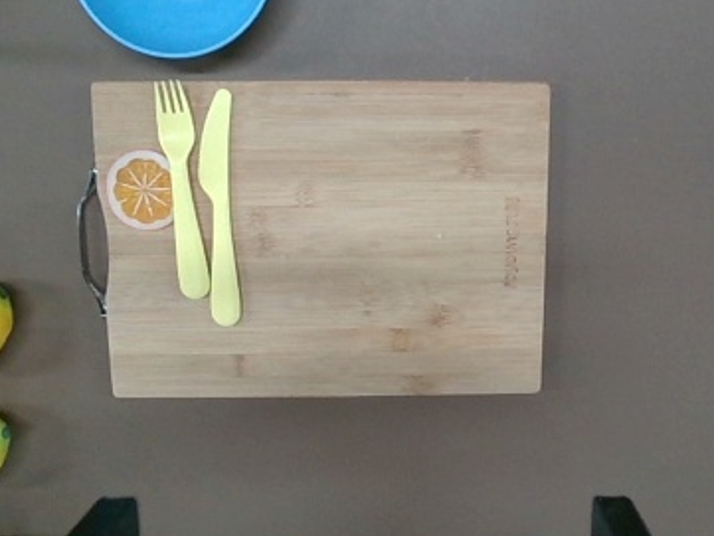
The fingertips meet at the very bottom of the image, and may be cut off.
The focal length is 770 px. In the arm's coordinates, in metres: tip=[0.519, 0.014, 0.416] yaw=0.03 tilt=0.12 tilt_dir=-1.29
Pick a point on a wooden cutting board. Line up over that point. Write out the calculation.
Wooden cutting board: pixel (390, 200)
Going straight down, the gripper lands at: (384, 196)
Gap right in the image ~ 0.004 m
Gap up in the image ~ -0.004 m
Image right, in the arm's axes = (cos(yaw), sin(yaw)) = (cos(0.03), sin(0.03)) = (1.000, 0.030)
Image up, in the arm's axes = (-sin(yaw), cos(yaw)) = (-0.030, 1.000)
Move = gap right * image right + gap up * image up = 0.004 * (1.000, 0.030) + (-0.004) * (-0.030, 1.000) = (0.004, -0.004) m
Goal = tip + move = (0.519, 0.014) + (0.004, -0.004) = (0.523, 0.010) m
Distance to move = sqrt(0.004**2 + (-0.004)**2) = 0.006 m
Lined up to begin with (within 0.02 m)? 0.006 < 0.02, so yes
